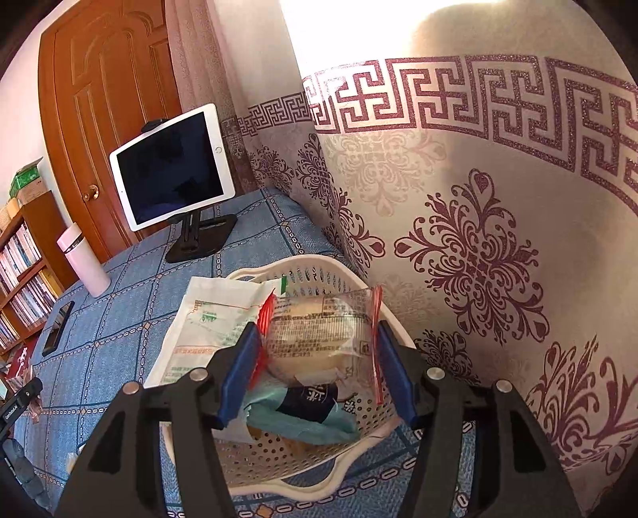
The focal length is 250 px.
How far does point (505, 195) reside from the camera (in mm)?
102

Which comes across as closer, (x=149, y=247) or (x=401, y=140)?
(x=401, y=140)

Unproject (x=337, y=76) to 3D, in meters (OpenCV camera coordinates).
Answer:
(0.013, -0.123, 0.127)

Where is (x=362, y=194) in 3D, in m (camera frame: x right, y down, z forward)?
(0.034, -0.052, 0.180)

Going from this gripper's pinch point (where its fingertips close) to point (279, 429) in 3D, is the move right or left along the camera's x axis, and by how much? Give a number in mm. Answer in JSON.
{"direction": "left", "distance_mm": 20}

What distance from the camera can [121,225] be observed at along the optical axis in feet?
2.806

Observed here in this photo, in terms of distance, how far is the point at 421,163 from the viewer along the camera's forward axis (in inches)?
5.78

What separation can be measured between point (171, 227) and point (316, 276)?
1.678 feet

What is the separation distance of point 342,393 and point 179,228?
572mm

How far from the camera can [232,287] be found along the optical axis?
0.150 metres

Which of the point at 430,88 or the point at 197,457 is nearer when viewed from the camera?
the point at 197,457

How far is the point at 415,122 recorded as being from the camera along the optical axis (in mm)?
130

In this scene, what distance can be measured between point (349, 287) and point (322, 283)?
0.036m

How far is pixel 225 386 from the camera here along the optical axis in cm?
6.8

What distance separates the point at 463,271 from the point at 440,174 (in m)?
0.079

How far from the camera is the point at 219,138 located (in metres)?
0.331

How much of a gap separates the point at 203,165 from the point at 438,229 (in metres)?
0.357

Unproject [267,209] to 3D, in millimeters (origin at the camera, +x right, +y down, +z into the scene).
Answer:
(-102, -109, 485)

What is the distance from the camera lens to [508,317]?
13.2 cm

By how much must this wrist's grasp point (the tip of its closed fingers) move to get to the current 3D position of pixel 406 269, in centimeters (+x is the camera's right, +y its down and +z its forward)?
(7.7, -3.1, 7.7)

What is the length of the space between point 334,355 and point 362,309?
0.086 ft

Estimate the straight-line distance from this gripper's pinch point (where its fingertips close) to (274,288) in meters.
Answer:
0.040

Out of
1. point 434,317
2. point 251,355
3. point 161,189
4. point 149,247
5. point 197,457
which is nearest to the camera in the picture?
point 197,457

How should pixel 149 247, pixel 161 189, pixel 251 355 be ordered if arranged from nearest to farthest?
pixel 251 355 → pixel 161 189 → pixel 149 247

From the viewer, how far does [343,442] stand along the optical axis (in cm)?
10.3

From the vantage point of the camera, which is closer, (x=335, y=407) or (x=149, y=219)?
(x=335, y=407)

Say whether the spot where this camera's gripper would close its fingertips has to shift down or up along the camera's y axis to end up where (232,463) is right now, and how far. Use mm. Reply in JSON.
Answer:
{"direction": "down", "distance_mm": 105}
